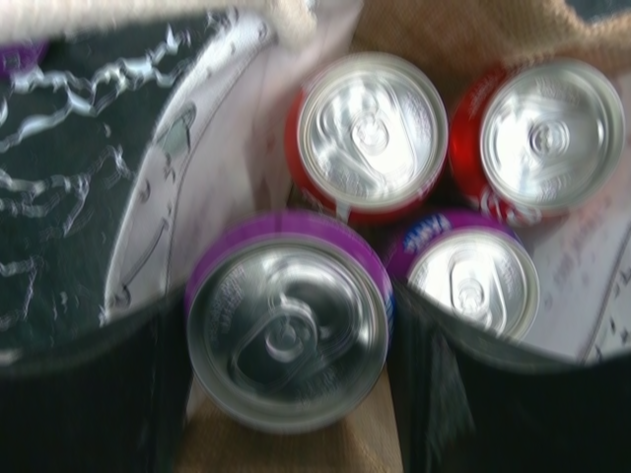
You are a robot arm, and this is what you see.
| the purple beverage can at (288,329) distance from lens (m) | 0.105 |
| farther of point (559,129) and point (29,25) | point (559,129) |
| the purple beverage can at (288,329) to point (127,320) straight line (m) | 0.040 |
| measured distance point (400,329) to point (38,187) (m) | 0.266 |
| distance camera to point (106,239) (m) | 0.261 |
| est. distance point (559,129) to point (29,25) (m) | 0.158 |
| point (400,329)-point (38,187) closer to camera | point (400,329) |
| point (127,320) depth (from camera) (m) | 0.091 |
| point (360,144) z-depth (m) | 0.140 |
